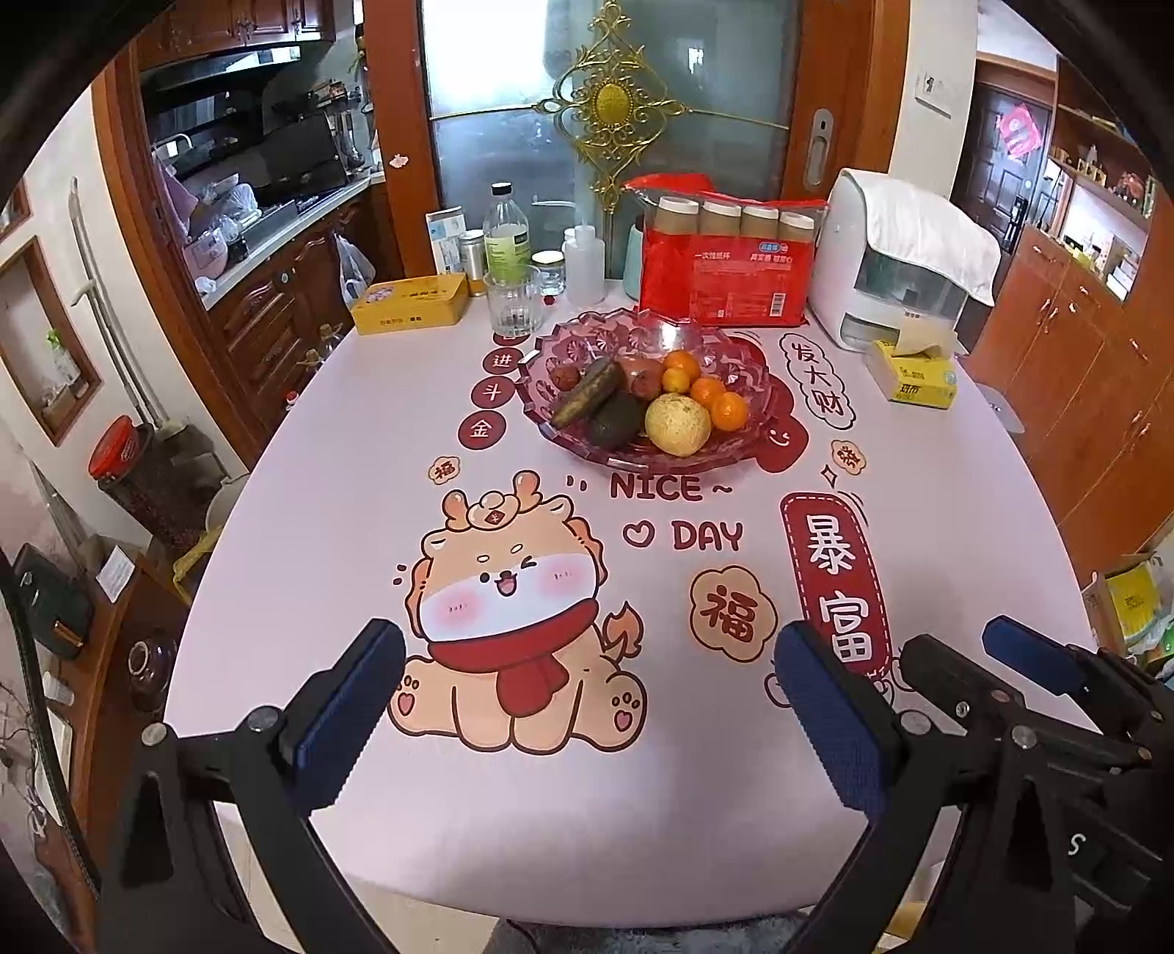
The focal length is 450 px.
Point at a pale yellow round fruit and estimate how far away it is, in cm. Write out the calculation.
Position in the image: (679, 425)
Edges: (648, 408), (705, 440)
Apparent size = √((705 - 648)² + (440 - 408)²) = 65 px
True size ≈ 6.4 cm
Distance = focal length · true size / apparent size = 450 · 6.4 / 65 = 44.3 cm
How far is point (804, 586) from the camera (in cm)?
38.2
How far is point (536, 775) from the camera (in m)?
0.290
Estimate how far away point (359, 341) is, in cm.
64.4
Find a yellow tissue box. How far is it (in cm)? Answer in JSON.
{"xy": [910, 379], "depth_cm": 51.5}
